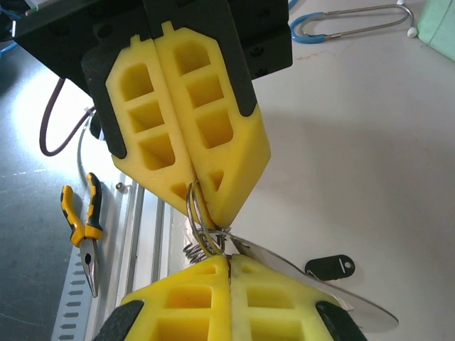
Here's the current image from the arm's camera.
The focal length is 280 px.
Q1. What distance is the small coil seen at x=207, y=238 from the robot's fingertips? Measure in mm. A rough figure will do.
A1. Approx. 16 mm.

